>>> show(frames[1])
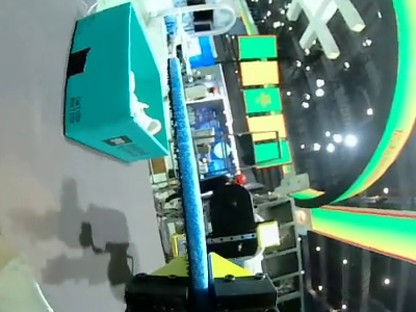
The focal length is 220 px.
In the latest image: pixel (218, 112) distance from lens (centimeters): 669
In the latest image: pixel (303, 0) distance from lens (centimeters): 462
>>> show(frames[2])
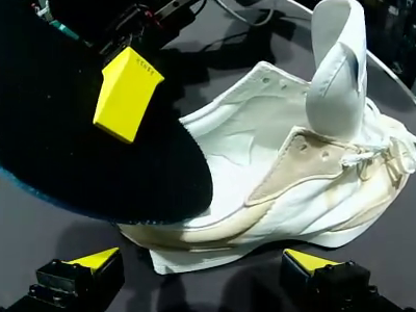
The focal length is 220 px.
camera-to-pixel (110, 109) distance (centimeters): 8
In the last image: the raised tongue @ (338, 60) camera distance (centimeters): 7
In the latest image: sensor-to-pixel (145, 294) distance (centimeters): 16
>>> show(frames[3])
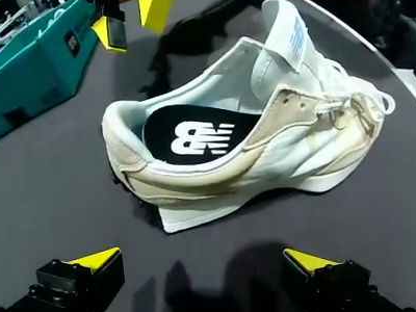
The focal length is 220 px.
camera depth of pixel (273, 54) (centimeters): 10
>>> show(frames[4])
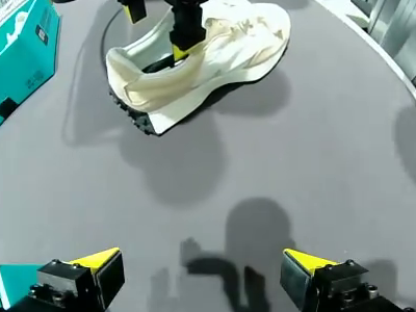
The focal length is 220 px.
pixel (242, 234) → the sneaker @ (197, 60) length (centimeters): 20
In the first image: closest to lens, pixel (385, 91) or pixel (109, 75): pixel (109, 75)
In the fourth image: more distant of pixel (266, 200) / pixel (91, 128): pixel (91, 128)
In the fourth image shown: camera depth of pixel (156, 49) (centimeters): 25
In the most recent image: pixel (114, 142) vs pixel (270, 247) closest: pixel (270, 247)
